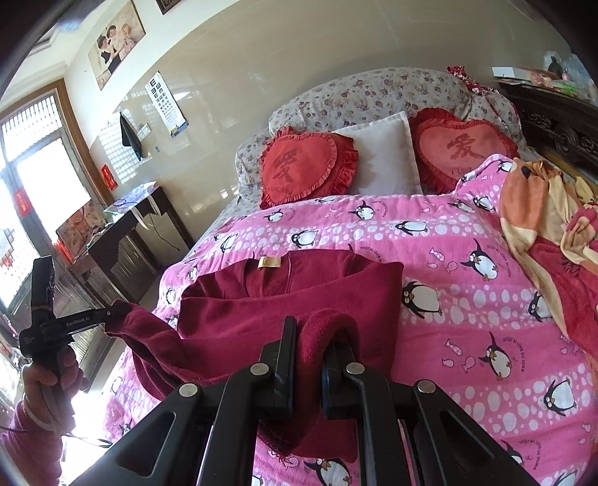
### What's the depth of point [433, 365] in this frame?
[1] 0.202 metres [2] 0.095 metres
[1] 0.202 metres

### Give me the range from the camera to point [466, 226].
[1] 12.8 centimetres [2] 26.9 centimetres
[2] 26.9 centimetres

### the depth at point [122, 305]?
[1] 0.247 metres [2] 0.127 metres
[1] 0.247 metres

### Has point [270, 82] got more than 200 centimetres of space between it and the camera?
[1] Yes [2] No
[2] No

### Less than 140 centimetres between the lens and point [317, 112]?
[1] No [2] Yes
[2] Yes

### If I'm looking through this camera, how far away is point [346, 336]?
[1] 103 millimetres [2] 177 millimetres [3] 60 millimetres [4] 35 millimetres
[1] 103 millimetres

